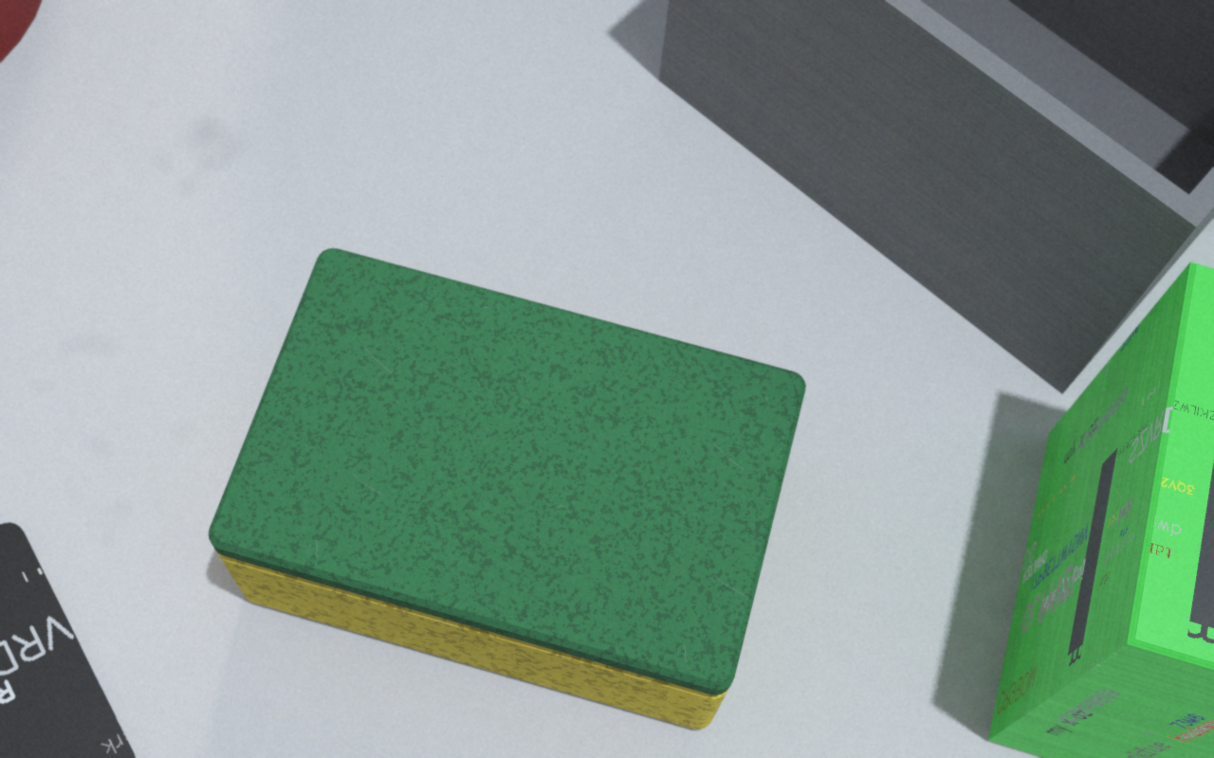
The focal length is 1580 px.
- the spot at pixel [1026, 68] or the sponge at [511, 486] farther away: The spot at pixel [1026, 68].
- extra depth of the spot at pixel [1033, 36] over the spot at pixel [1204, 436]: 0.113 m.
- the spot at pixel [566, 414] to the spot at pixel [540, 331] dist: 0.016 m.
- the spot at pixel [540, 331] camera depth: 0.273 m.
